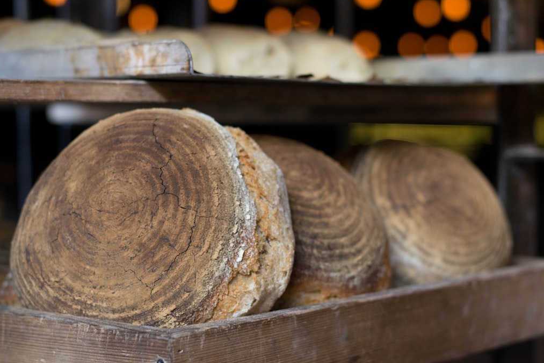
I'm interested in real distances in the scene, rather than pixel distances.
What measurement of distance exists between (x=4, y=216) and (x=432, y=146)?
400cm

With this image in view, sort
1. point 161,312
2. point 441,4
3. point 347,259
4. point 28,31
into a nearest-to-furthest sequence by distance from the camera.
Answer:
point 161,312 → point 347,259 → point 28,31 → point 441,4

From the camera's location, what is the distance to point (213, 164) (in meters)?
1.47

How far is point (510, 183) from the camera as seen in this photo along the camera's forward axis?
267 cm

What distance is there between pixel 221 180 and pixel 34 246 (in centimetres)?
38

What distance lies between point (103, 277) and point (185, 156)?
0.27 m

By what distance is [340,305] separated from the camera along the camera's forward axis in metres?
1.58

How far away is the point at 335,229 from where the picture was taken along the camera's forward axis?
174cm

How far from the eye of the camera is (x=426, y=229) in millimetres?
2051

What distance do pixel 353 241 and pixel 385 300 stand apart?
15 centimetres

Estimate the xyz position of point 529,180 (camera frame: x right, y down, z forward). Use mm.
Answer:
(871, -2, 2680)

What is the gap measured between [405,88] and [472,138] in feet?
12.6

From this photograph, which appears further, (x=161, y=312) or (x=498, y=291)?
(x=498, y=291)

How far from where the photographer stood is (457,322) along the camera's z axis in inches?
75.5

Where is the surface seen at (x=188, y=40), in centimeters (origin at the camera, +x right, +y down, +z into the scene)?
(-23, -39, 216)

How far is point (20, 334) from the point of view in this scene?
140 cm

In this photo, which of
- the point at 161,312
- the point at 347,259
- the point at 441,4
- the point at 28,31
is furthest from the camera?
the point at 441,4

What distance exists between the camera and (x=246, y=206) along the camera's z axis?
1442 mm

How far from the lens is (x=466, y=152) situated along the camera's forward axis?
581cm

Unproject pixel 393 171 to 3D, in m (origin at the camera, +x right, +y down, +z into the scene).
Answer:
(0.33, -0.03, 2.15)

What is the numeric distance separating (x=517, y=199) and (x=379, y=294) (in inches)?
45.2

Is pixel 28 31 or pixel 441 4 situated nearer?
pixel 28 31

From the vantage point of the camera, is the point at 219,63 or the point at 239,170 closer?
the point at 239,170
